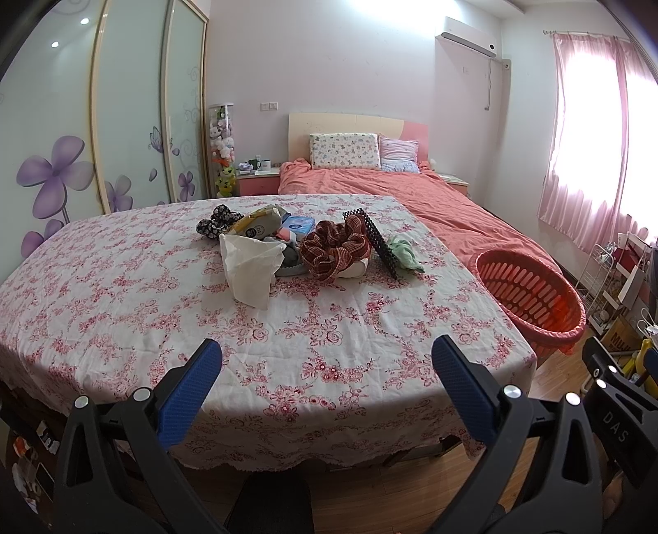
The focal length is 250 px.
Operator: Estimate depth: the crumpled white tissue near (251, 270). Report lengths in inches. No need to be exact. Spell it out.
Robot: Eleven inches
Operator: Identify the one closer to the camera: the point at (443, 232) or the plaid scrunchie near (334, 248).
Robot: The plaid scrunchie near (334, 248)
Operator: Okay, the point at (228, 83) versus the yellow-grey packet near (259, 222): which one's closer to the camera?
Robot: The yellow-grey packet near (259, 222)
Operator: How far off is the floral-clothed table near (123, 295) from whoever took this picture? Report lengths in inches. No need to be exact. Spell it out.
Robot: Eleven inches
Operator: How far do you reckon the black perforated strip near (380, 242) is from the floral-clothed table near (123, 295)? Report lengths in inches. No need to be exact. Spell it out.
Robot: Fifteen inches
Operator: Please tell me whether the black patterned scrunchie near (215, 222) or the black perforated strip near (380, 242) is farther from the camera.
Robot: The black patterned scrunchie
